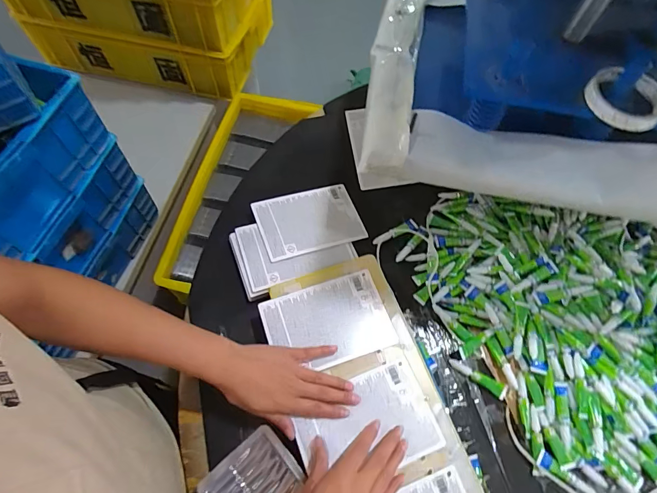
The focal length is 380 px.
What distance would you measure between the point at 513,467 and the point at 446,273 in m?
0.27

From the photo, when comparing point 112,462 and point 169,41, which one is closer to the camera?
point 112,462

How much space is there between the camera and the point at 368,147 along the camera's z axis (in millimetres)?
530

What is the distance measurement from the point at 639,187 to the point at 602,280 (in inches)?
5.57

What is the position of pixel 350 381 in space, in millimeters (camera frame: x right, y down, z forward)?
(28, 175, 492)

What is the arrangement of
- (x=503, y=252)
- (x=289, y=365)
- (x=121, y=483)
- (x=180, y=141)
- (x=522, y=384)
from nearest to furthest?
1. (x=121, y=483)
2. (x=289, y=365)
3. (x=522, y=384)
4. (x=503, y=252)
5. (x=180, y=141)

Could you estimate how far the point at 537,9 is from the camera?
0.52 m

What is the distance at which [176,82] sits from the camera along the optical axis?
1.01 meters

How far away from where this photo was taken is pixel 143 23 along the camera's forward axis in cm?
87.1

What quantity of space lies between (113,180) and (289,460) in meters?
0.55

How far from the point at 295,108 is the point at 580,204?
0.73 metres

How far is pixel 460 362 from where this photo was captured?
547mm

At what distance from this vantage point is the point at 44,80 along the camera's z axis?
548 millimetres

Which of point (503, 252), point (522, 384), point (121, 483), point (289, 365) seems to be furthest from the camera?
point (503, 252)

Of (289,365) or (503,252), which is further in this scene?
(503,252)

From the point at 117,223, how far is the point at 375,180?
481 mm

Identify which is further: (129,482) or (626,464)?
(626,464)

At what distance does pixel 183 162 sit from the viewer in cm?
101.6

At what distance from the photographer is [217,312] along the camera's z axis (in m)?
0.57

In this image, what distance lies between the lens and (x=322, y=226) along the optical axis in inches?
24.86

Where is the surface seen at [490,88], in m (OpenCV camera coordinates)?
(0.201, -0.196, 0.472)

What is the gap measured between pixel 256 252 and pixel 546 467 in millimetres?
486

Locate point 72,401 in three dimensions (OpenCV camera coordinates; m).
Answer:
(-0.199, 0.120, 0.295)
